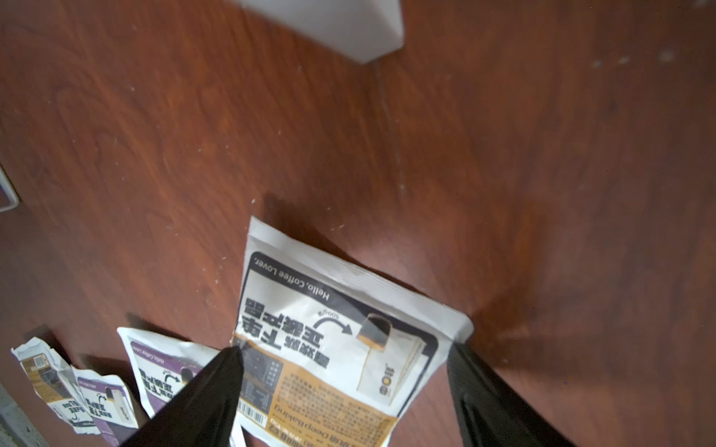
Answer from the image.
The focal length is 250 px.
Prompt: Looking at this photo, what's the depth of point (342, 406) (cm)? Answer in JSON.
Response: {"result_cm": 11.1}

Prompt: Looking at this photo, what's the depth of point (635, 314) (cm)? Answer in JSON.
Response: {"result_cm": 7.3}

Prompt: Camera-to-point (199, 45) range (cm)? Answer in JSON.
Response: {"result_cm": 9.2}

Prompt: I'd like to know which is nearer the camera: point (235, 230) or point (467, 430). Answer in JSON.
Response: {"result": "point (467, 430)"}

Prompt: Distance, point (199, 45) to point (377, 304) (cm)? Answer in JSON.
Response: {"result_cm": 11.2}

